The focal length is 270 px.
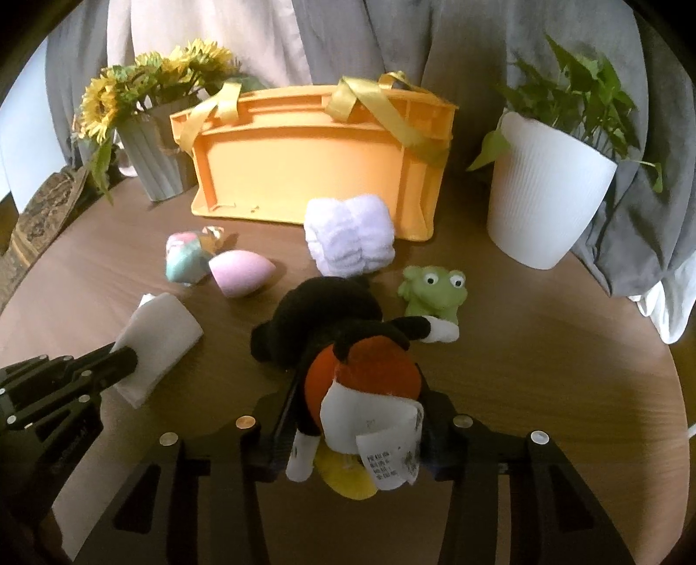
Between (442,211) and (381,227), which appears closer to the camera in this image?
(381,227)

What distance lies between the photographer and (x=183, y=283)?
0.685ft

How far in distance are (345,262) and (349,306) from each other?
0.07m

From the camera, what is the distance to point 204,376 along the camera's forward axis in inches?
6.24

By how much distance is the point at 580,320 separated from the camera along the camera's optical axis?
0.653 ft

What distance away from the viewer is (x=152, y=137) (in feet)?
0.90

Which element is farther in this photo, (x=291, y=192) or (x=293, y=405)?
(x=291, y=192)

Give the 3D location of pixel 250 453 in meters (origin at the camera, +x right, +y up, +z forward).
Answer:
(-0.029, -0.049, 0.063)

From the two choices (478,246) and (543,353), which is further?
(478,246)

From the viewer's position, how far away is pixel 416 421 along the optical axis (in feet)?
0.24

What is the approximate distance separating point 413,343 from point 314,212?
4.65 inches

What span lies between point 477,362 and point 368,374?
0.13 meters

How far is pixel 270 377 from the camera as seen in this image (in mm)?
162

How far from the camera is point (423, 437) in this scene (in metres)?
0.07

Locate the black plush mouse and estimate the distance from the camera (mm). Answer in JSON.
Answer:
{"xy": [331, 317], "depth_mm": 129}

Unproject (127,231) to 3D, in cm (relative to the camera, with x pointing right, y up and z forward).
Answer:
(-33.3, 8.3, 30.2)

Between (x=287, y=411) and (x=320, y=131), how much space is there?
21.6 centimetres

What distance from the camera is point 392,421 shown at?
74mm
